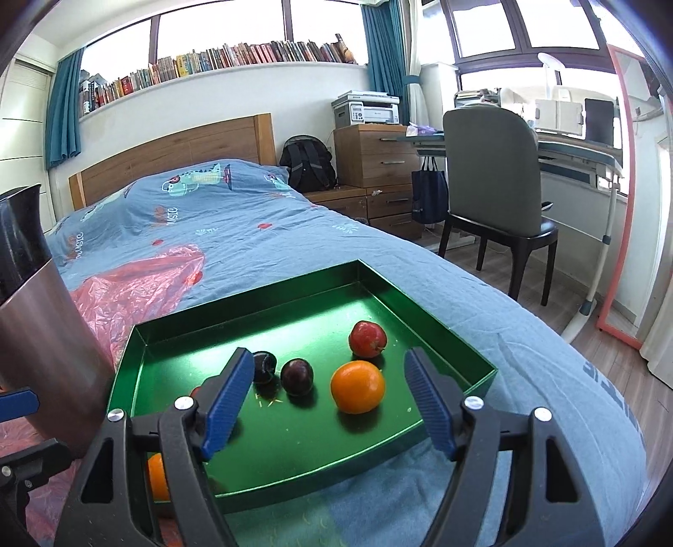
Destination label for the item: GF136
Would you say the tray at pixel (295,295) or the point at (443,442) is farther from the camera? the tray at pixel (295,295)
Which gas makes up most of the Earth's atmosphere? Nitrogen makes up most of the Earth's atmosphere.
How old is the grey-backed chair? The photo does not reveal its age.
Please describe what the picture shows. A gripper with blue-padded fingers is positioned over a green tray of small round fruits on a blue-covered bed, with a chair, a desk and a row of books in the background.
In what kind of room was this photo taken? The photo was taken in a bedroom.
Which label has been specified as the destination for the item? The specified destination label is GF136.
